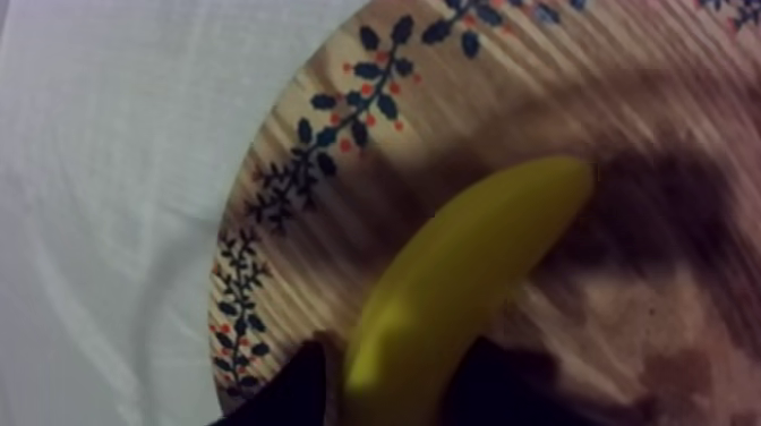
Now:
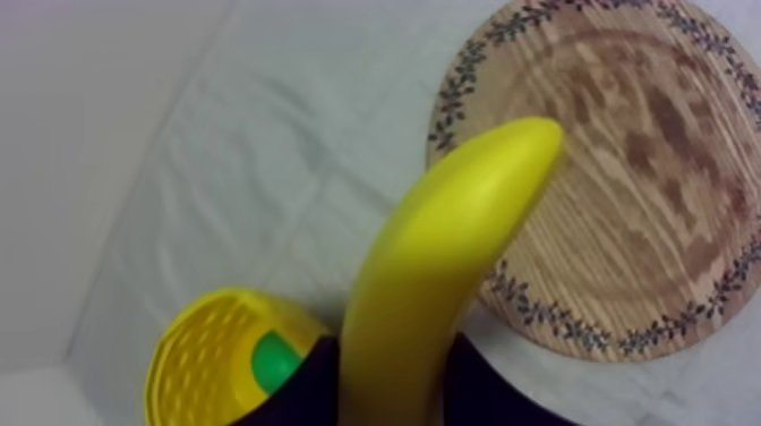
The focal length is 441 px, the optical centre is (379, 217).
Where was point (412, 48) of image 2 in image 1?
[178, 294]
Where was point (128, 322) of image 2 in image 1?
out of view
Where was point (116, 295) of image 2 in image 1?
out of view
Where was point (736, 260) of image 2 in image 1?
out of view
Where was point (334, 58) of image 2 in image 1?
[98, 315]
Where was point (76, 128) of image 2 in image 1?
out of view
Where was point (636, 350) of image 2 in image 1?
out of view
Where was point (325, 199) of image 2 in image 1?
out of view
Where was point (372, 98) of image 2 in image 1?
[167, 384]
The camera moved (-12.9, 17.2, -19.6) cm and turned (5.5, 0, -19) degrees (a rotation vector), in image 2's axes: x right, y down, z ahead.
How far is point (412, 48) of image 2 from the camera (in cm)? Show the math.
Same point in image 1: (178, 294)
Lens distortion: too large to triangulate
Estimated depth ≈ 37.4 cm
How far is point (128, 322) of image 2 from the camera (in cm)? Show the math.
Same point in image 1: out of view, so can't triangulate
Estimated depth ≈ 49.0 cm
